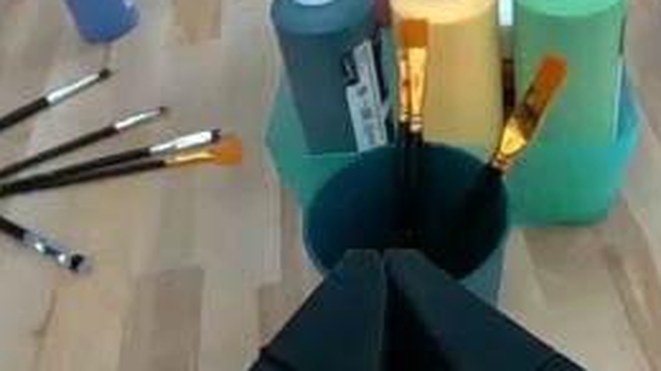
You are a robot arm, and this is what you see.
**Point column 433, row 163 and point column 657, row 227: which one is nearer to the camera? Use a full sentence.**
Of point column 433, row 163 and point column 657, row 227, the lower depth value goes to point column 433, row 163.

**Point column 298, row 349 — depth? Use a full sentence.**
Point column 298, row 349 lies at roughly 7.5cm from the camera.

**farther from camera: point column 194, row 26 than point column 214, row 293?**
yep

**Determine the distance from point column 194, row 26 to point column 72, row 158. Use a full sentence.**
Measured point to point, point column 194, row 26 and point column 72, row 158 are 15.0cm apart.

